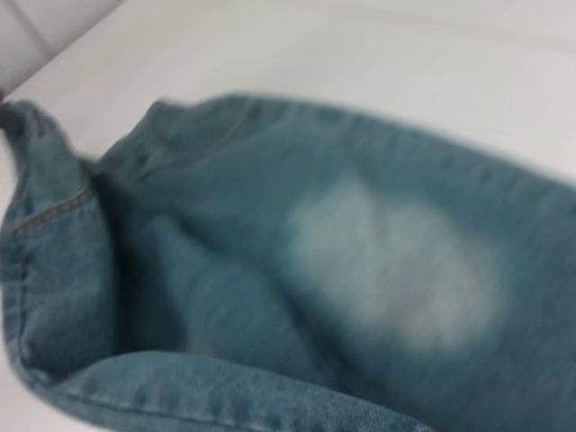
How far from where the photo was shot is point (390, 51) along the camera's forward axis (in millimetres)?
495

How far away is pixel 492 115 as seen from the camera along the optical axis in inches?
15.77

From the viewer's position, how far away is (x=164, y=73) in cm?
63.4

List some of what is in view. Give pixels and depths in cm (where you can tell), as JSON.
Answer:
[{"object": "hem", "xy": [31, 262]}, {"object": "shorts", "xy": [378, 269], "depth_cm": 35.1}]

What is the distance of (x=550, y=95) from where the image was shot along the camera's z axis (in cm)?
39.1

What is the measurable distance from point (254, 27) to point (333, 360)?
1.414ft

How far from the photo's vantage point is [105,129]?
605mm

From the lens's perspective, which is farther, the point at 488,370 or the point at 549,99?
the point at 549,99

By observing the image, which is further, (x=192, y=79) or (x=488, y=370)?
(x=192, y=79)

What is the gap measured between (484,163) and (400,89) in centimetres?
11.7

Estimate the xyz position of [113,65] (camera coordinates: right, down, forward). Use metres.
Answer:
(-0.228, -0.193, 0.698)

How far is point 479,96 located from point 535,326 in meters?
0.196

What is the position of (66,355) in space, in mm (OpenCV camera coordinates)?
(-144, 88, 347)

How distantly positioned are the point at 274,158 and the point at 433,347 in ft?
0.697

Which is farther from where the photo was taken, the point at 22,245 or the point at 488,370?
the point at 22,245

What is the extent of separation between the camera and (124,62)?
69.0 cm

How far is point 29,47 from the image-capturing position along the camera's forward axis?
2.530 ft

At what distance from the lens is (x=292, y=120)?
0.477 m
